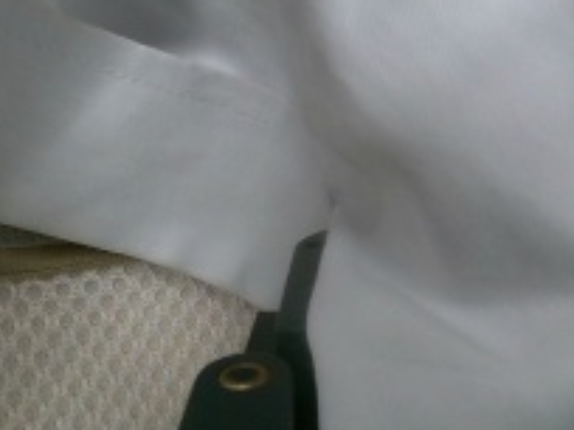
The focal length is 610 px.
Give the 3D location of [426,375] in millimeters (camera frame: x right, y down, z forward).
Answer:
(16, 18, 67)

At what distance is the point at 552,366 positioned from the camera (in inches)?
2.44

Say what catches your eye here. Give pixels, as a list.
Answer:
- white cloth [462, 116]

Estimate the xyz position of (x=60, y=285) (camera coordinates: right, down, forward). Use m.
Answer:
(-0.042, 0.013, 0.119)

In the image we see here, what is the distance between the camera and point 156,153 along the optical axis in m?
0.12

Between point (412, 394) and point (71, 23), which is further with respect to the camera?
point (71, 23)

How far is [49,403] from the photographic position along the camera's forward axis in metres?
0.11

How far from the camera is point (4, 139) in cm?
11.1

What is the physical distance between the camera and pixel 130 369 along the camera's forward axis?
4.64 inches

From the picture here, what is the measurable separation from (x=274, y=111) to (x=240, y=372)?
0.06 m

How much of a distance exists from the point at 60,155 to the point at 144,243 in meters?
0.02

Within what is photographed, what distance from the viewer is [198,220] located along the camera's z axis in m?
0.12

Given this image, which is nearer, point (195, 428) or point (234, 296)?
point (195, 428)

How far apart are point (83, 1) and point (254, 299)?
0.06 meters

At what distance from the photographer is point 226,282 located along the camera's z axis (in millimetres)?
123

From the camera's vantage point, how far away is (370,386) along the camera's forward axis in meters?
0.07

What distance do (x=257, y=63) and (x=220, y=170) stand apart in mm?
21
